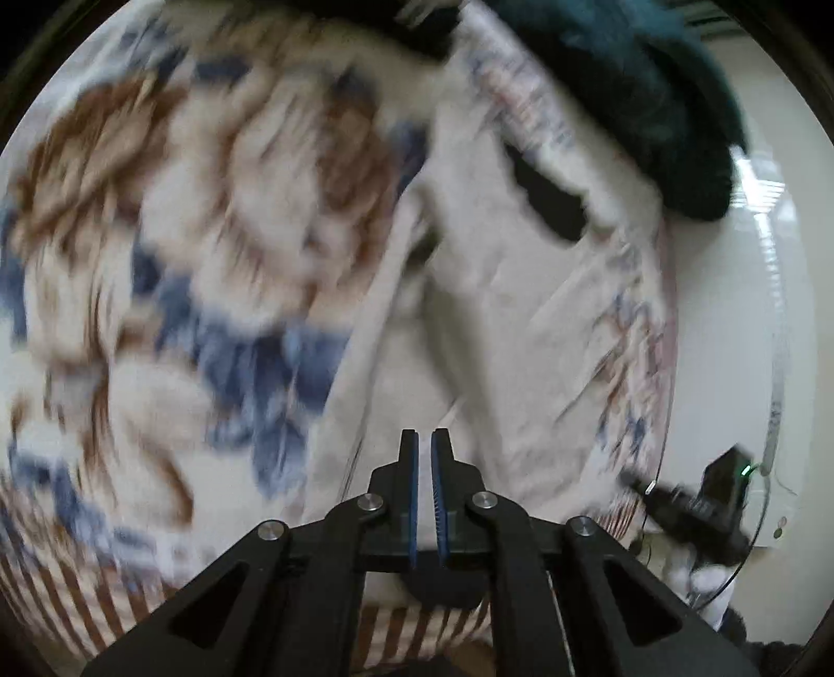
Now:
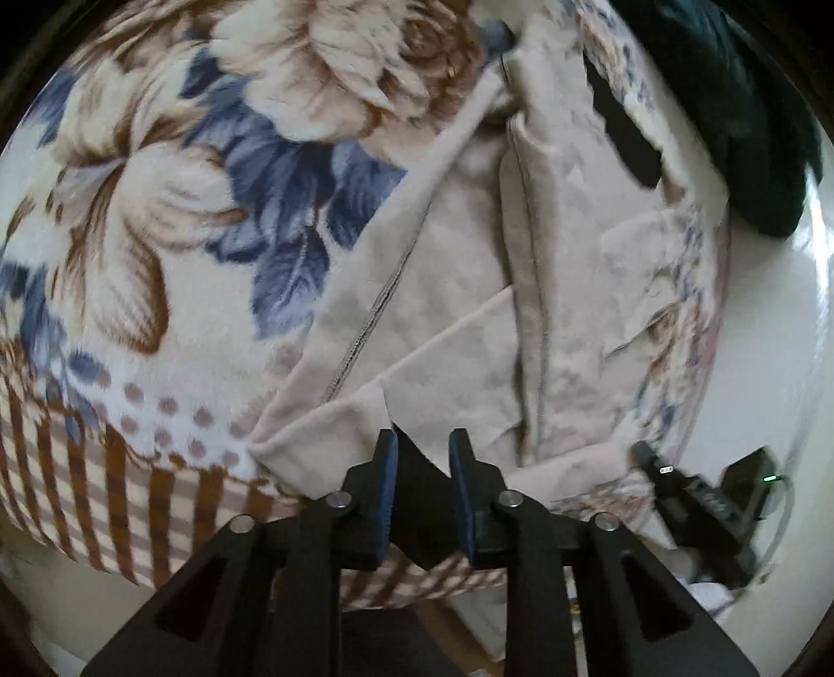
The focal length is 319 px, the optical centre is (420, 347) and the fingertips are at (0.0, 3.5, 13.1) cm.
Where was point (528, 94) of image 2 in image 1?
[441, 217]
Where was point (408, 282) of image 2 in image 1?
[373, 429]
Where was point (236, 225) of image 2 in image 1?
[224, 418]
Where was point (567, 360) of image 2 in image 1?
[520, 440]
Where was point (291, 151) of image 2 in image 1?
[248, 349]
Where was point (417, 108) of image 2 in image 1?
[344, 267]
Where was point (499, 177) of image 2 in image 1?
[428, 307]
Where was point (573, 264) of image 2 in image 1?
[508, 363]
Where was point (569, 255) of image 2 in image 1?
[504, 358]
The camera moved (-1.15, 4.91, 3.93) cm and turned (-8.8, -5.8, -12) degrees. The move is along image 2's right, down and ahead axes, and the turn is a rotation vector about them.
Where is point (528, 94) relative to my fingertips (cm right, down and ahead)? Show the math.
Same point in image 1: (441, 217)
Lens distortion: too large to triangulate
Estimated depth ≈ 13.9 cm
Right of the camera ≈ 6.6 cm
Down from the camera ≈ -15.4 cm
From the fingertips = (right, down, depth) - fingertips = (6.6, -15.4, 13.9) - (0.0, 3.5, 13.1) = (6.6, -18.9, 0.8) cm
Between the fingers? no
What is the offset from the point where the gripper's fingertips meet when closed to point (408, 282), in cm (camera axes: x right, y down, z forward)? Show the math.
Same point in image 1: (373, 429)
Lens distortion: small
Corrected for the turn = (373, 429) rotated by (8.8, 5.8, 12) degrees = (396, 370)
Parallax in y = 370 - 282 = 88 px
Pixels from centre = 370 - 347 = 23 px
Depth = (focal length * move down - pixels from centre * move ahead) / parallax = (319 * 4.91 - 23 * 3.93) / 88 = (1566.29 - 90.39) / 88 = 1475.9 / 88 = 16.8 cm
Right of the camera = (x - centre x) * depth / focal length = (408 - 420) * 16.8 / 319 = -0.6 cm
Down from the camera = (y - centre y) * depth / focal length = (282 - 347) * 16.8 / 319 = -3.4 cm
From the fingertips = (right, down, depth) - fingertips = (-0.6, -3.4, 16.8) - (0.0, 3.5, 13.1) = (-0.6, -6.9, 3.7) cm
Between the fingers? no
